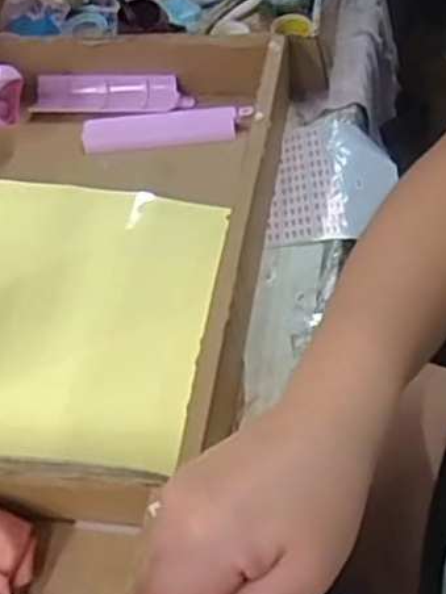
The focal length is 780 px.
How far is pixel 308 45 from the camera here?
567 millimetres

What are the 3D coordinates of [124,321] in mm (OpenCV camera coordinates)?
(-59, 14, 481)

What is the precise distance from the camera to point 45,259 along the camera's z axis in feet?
1.671

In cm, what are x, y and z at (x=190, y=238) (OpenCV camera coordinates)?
(-2.1, -3.9, 51.6)

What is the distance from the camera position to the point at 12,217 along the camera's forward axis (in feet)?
1.765

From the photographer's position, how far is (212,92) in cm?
61.2

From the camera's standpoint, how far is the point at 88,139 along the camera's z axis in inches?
23.18

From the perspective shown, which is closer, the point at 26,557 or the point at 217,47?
the point at 26,557

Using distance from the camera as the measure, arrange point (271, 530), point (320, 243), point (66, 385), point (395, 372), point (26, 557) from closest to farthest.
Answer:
1. point (271, 530)
2. point (395, 372)
3. point (26, 557)
4. point (66, 385)
5. point (320, 243)

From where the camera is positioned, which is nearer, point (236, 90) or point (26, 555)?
point (26, 555)

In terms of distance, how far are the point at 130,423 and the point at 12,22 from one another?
390mm

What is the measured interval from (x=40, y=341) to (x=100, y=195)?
11.6 centimetres

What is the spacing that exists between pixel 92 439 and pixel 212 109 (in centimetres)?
26.6

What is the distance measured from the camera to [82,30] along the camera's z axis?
2.226 ft

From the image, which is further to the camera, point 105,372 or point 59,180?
point 59,180

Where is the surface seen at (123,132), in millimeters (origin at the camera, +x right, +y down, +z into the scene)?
(-74, -125, 594)

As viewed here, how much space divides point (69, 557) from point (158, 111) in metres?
0.335

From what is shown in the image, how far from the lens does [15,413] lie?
0.460 m

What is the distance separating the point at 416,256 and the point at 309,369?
0.083 m

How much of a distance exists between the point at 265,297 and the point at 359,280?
13.2 centimetres

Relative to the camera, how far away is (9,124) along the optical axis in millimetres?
591

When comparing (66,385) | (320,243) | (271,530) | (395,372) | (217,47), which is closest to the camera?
(271,530)

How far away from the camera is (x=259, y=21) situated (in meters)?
0.655
